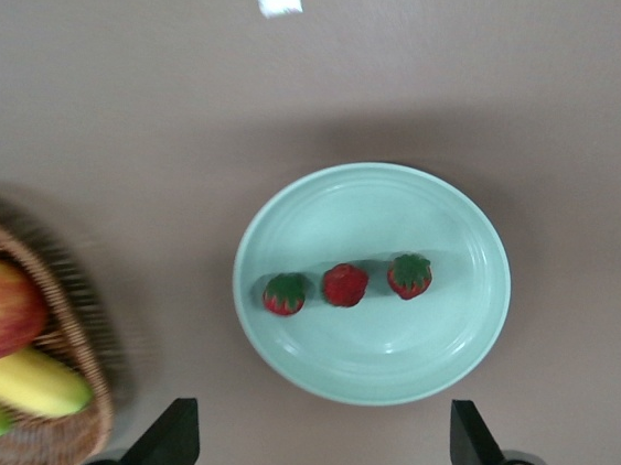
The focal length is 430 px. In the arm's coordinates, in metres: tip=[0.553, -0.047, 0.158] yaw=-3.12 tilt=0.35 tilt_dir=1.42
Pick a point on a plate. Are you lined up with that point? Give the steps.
Plate: pixel (372, 204)
Where the gripper would land: (351, 238)
Gap right in the picture ~ 0.015 m
Gap up in the picture ~ 0.027 m
Picture right, in the arm's axes = (cos(yaw), sin(yaw)) = (cos(-3.12), sin(-3.12)) = (-1.000, -0.022)
Picture up, in the arm's axes = (-sin(yaw), cos(yaw)) = (0.022, -1.000)
Move = gap right * picture right + gap up * picture up = 0.015 * (-1.000, -0.022) + 0.027 * (0.022, -1.000) = (-0.014, -0.027) m
Goal = tip + move = (0.553, -0.047) + (-0.014, -0.027) = (0.539, -0.074) m
Distance to move = sqrt((-0.014)**2 + (-0.027)**2) = 0.030 m
Lined up (within 0.02 m)? 0.030 >= 0.02, so no
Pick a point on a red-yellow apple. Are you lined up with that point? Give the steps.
Red-yellow apple: pixel (14, 307)
Where the gripper would land: (351, 238)
Gap right in the picture ~ -0.237 m
Gap up in the picture ~ -0.035 m
Picture right, in the arm's axes = (cos(yaw), sin(yaw)) = (cos(-3.12), sin(-3.12)) = (-1.000, -0.022)
Picture up, in the arm's axes = (-sin(yaw), cos(yaw)) = (0.022, -1.000)
Move = gap right * picture right + gap up * picture up = -0.237 * (-1.000, -0.022) + (-0.035) * (0.022, -1.000) = (0.236, 0.040) m
Goal = tip + move = (0.553, -0.047) + (0.236, 0.040) = (0.789, -0.007) m
Distance to move = sqrt(0.236**2 + 0.040**2) = 0.239 m
Lined up (within 0.02 m)? 0.239 >= 0.02, so no
